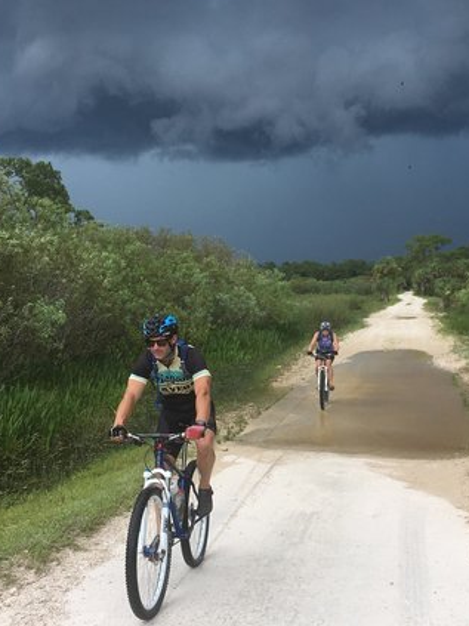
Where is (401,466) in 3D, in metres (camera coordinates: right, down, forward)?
(2.40, 2.21, 9.58)

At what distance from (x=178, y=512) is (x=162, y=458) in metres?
0.49

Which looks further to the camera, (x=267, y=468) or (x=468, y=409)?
(x=468, y=409)

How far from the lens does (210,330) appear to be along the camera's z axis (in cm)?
2450

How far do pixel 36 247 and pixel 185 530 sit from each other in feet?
27.5

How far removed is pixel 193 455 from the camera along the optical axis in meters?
9.81

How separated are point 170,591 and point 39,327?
25.0 ft

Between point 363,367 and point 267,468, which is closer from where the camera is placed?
point 267,468

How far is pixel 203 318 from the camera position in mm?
20073

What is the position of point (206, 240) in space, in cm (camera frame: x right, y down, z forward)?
(-140, -362, 3364)

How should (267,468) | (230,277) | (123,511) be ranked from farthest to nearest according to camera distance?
(230,277) → (267,468) → (123,511)

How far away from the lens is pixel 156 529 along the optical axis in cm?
512

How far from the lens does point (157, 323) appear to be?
5.47 m

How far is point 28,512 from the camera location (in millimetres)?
8353

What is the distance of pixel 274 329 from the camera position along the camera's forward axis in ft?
101

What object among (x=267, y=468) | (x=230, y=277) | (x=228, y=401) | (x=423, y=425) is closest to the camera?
(x=267, y=468)

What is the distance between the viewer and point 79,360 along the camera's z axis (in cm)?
1579

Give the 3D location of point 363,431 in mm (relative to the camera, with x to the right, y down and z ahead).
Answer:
(2342, 2155, 12162)

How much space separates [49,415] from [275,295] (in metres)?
21.8

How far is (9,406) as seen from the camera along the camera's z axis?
34.5 feet

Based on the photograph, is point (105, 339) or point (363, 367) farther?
point (363, 367)

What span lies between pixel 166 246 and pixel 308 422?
64.5 ft

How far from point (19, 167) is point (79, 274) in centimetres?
3029
